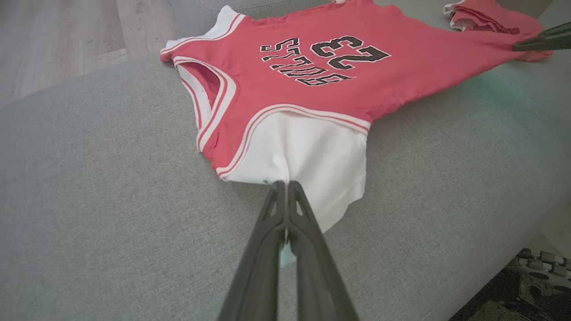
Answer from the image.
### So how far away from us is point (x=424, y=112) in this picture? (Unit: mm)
270 millimetres

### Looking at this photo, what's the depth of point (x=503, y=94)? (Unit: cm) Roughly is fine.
30 centimetres

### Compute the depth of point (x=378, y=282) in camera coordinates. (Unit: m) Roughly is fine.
0.19 metres

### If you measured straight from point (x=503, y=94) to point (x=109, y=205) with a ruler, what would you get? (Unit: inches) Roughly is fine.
20 inches

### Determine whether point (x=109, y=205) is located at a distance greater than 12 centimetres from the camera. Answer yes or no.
yes

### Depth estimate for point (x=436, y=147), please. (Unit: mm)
248 millimetres

